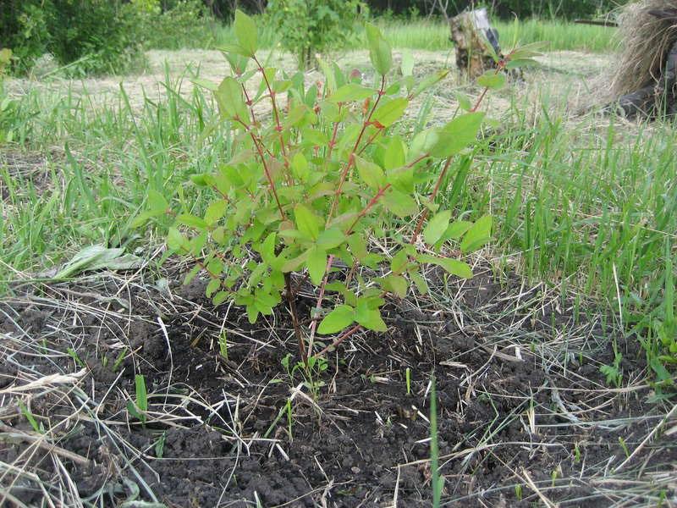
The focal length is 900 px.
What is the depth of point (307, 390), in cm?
126.6
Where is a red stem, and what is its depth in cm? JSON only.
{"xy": [355, 149], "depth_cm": 112.0}
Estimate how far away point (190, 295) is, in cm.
140.6
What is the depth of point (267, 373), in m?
1.293
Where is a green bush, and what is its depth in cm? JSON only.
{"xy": [327, 194], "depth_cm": 113.5}
